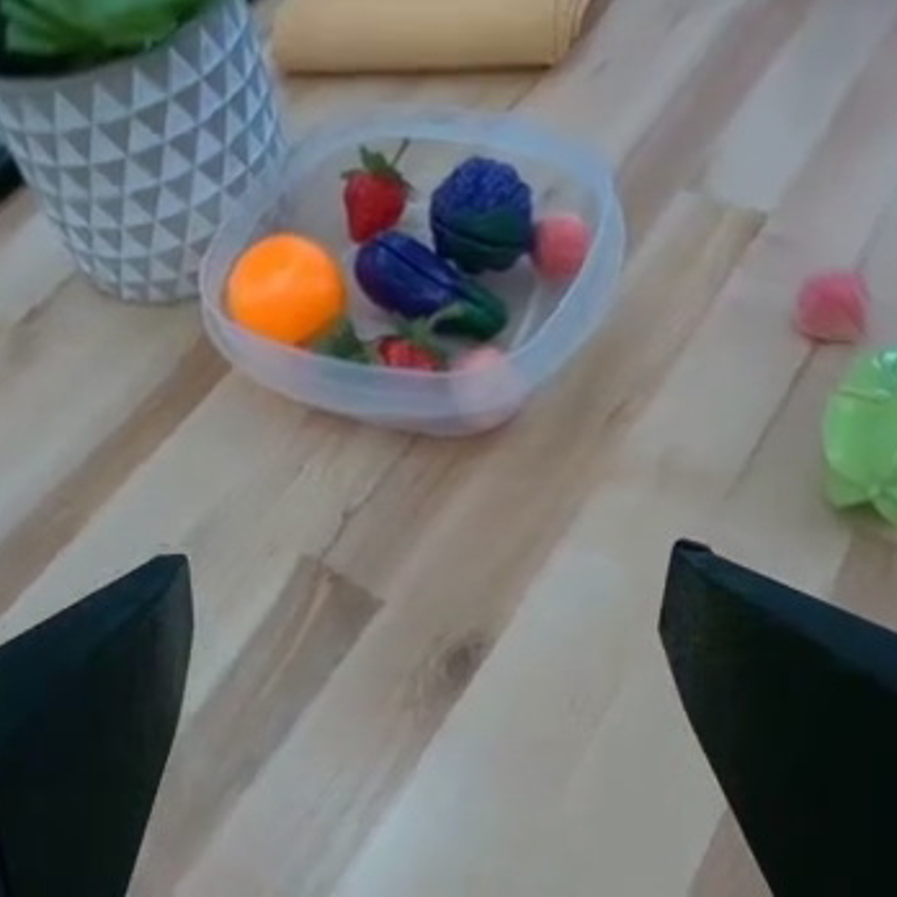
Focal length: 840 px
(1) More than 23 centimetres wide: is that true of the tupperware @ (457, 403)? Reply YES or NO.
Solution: NO
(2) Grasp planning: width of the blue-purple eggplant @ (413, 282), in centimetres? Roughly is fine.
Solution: Best guess: 3 centimetres.
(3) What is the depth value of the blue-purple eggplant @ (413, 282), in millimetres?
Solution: Depth: 372 millimetres.
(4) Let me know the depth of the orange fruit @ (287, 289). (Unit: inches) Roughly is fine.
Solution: It's roughly 14 inches from the lens.
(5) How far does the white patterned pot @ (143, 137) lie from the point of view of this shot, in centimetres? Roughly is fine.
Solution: The camera is 36 centimetres from the white patterned pot @ (143, 137).
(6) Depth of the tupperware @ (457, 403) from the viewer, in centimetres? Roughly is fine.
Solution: About 32 centimetres.
